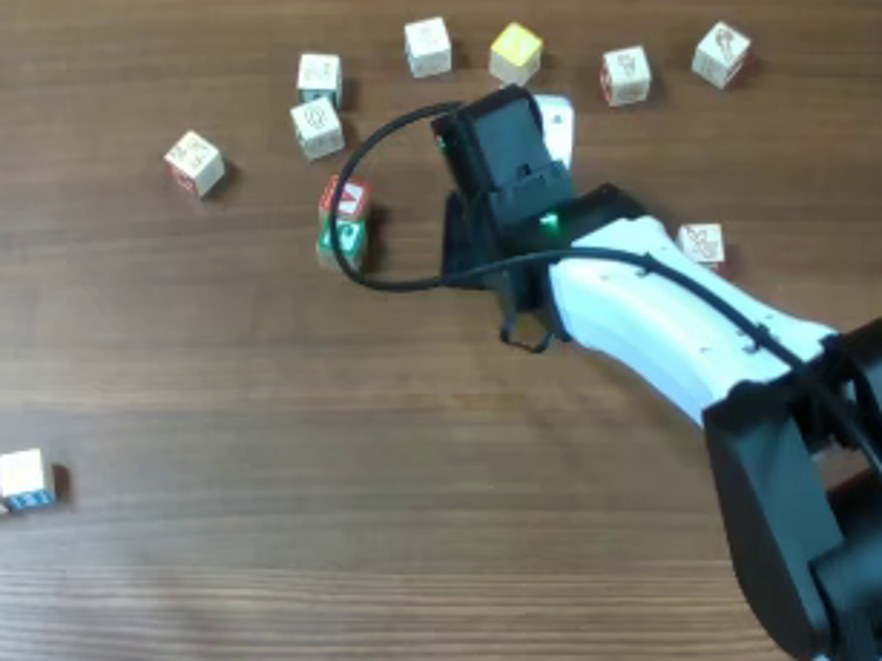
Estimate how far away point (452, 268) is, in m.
0.893
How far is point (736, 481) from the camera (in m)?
0.551
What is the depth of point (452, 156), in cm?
78.3
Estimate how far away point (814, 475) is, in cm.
54.3
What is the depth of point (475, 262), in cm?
89.3
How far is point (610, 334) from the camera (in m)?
0.680
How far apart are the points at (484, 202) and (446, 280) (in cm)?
11.7
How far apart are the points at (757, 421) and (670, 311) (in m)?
0.103
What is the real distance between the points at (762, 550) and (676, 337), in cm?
11.1
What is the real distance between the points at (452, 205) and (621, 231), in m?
0.219
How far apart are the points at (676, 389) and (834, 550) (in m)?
0.123
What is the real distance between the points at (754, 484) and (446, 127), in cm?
33.9
